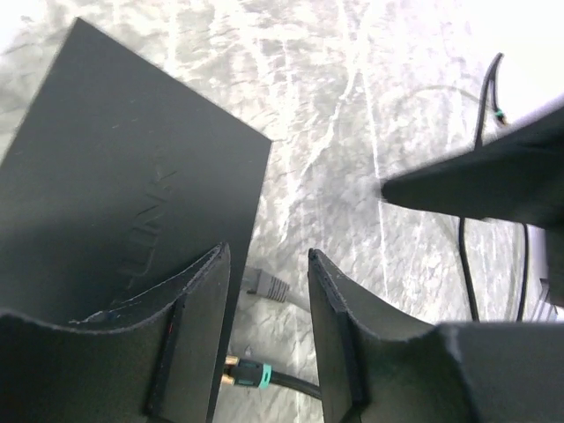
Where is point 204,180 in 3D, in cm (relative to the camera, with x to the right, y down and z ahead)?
(-3.4, -1.5, 15.4)

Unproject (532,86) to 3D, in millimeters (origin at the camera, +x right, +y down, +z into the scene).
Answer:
(416, -210, 563)

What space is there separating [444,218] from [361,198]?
15.0cm

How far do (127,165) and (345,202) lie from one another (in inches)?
6.67

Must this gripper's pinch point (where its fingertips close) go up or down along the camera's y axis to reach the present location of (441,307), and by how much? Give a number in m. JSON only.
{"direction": "down", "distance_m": 0.075}

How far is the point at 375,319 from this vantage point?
2.93 inches

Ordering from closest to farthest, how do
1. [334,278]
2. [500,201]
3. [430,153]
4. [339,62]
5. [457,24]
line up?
[334,278] → [500,201] → [339,62] → [430,153] → [457,24]

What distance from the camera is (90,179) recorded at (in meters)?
0.122

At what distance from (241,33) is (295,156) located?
84 mm

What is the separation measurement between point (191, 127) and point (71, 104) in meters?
0.047

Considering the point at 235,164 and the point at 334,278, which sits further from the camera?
the point at 235,164

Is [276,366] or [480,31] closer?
[276,366]

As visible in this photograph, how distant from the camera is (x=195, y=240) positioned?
0.147 meters

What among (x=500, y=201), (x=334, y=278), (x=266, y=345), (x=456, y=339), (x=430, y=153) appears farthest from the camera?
(x=430, y=153)

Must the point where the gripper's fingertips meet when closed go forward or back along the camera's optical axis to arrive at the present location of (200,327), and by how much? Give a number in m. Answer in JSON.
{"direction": "back", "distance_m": 0.052}

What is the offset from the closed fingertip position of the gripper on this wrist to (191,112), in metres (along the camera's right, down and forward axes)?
(-0.034, -0.063, 0.005)

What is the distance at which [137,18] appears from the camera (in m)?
0.171

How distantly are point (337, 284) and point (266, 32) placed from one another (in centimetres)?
19.6

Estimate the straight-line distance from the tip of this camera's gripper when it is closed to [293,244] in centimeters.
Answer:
7.1

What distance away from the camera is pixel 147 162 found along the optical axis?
0.137 meters

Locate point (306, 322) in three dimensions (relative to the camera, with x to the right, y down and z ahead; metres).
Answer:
(0.016, 0.068, 0.216)

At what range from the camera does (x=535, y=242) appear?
1.976 ft

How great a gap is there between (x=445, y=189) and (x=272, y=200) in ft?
0.323

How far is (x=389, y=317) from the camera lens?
0.248 ft

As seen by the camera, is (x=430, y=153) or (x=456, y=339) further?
(x=430, y=153)

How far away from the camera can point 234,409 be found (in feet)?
0.574

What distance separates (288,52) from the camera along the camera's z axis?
0.244m
